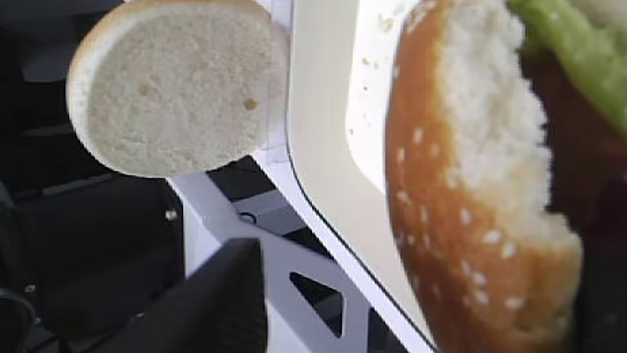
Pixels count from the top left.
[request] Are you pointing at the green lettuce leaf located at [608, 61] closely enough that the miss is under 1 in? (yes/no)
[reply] no
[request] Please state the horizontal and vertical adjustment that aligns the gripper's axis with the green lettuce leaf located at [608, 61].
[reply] 40 mm right; 35 mm up
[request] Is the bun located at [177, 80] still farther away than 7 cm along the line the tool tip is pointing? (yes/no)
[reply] yes
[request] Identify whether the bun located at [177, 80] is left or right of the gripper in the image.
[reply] left
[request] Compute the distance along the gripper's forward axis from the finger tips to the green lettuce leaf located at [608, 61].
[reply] 25 mm
